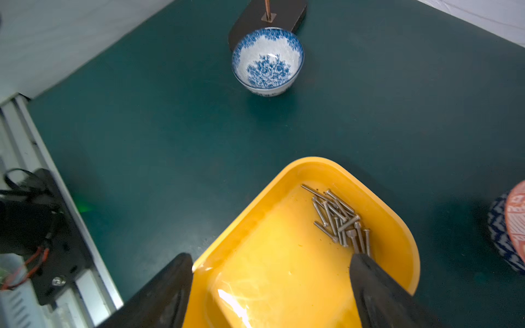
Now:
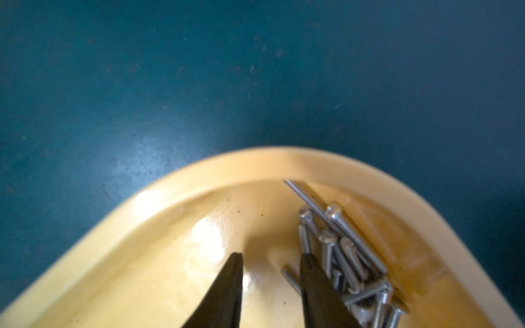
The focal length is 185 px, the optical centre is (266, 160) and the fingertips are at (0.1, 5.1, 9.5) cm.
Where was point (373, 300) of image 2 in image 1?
[353, 226]
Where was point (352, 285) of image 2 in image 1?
[342, 221]
